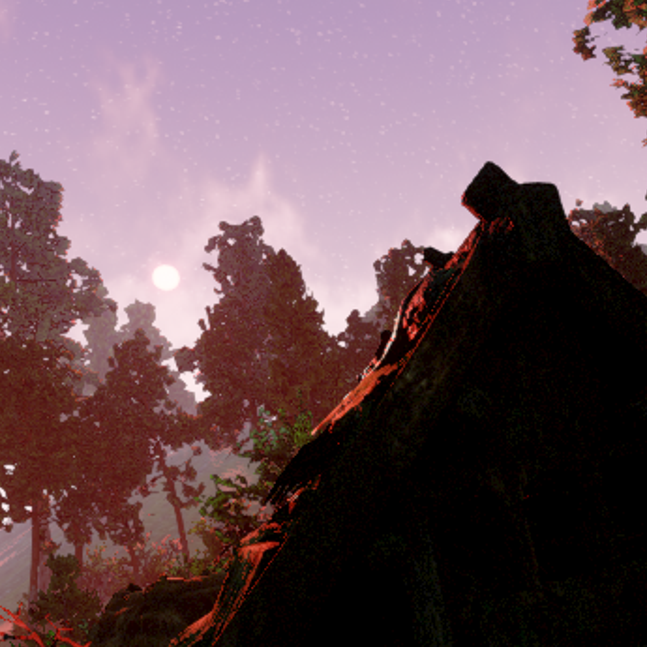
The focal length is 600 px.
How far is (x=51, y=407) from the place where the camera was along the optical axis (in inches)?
2314

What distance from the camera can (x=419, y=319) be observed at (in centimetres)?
448

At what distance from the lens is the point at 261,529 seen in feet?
12.2

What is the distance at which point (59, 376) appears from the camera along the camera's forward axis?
212 ft

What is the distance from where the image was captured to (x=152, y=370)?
6901 centimetres

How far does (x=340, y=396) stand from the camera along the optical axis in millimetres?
61964

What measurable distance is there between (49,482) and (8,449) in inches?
194

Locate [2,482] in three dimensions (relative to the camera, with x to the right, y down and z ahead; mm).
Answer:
(-26547, 13918, 55238)

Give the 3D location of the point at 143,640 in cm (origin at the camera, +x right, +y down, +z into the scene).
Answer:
(-418, 764, 1469)

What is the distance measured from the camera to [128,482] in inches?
2296

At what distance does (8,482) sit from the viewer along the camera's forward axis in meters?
56.9

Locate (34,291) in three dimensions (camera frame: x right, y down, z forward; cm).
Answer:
(-3588, -347, 8459)

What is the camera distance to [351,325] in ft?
213
